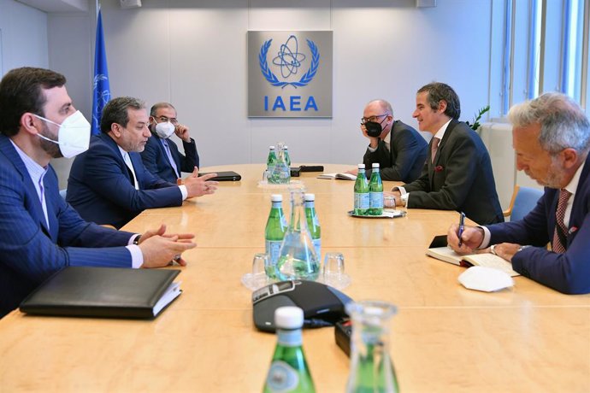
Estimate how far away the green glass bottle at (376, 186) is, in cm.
319.9
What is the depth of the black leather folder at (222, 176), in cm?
498.8
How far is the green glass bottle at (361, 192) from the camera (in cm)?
321.3
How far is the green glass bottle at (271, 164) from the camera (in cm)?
484.4
